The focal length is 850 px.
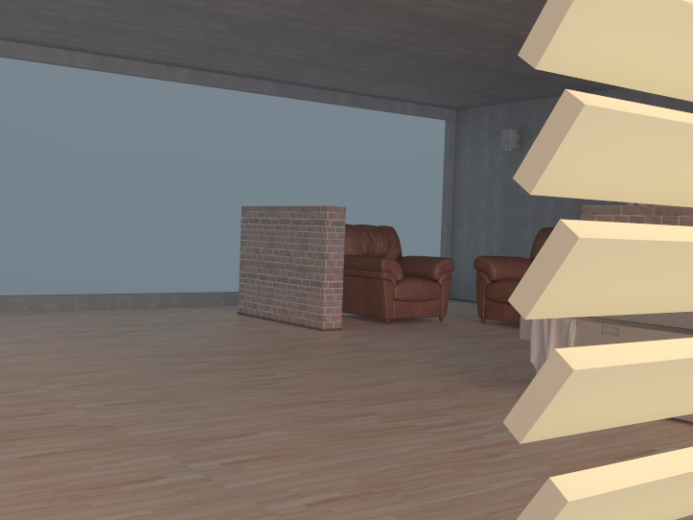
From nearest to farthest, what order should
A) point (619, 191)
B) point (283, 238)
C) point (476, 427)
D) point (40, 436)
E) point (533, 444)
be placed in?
1. point (619, 191)
2. point (40, 436)
3. point (533, 444)
4. point (476, 427)
5. point (283, 238)

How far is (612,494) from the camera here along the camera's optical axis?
0.45m

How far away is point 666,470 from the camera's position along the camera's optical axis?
0.48 meters

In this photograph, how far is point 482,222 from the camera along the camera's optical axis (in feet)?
35.1

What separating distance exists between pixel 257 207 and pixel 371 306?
56.2 inches

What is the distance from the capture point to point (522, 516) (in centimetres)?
44

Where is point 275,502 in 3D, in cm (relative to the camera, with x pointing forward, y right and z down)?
(267, -22, 76)

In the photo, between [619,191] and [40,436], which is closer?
[619,191]

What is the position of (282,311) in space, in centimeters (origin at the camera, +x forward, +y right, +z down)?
(768, -58, 46)

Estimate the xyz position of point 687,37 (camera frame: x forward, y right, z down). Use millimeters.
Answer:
(484, 192, -125)

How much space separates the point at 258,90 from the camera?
30.3 ft

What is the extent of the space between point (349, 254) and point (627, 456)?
5.15m

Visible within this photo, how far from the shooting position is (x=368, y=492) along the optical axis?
2817 millimetres

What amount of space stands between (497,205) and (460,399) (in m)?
6.33

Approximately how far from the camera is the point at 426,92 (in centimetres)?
979

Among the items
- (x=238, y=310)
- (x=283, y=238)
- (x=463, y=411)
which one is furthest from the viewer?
(x=238, y=310)

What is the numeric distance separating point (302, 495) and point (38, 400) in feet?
5.95

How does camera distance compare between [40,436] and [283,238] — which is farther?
[283,238]

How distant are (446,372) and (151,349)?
6.53ft

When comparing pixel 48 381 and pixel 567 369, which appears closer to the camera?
pixel 567 369

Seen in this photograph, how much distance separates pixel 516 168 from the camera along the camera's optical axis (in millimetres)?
10282

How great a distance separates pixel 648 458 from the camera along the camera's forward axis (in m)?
0.48

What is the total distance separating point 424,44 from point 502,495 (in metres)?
5.15
